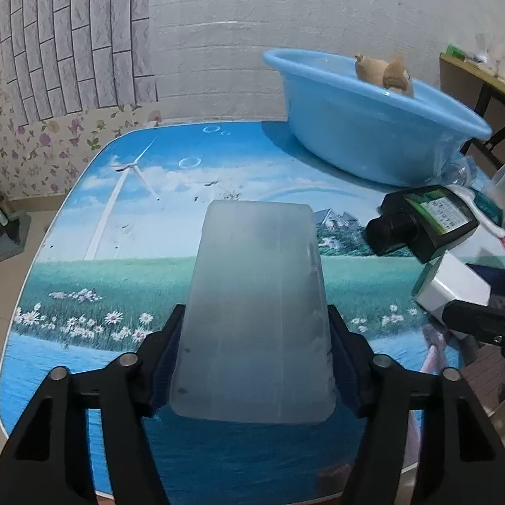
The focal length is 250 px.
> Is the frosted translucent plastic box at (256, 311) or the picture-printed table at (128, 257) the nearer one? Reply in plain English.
In the comparison between the frosted translucent plastic box at (256, 311) and the picture-printed table at (128, 257), the closer to the camera is the frosted translucent plastic box.
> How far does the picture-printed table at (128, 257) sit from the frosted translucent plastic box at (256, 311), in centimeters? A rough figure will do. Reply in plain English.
The vector from the frosted translucent plastic box at (256, 311) to the picture-printed table at (128, 257) has a length of 10cm.
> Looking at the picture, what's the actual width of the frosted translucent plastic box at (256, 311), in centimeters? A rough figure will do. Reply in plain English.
The real-world width of the frosted translucent plastic box at (256, 311) is close to 6cm.
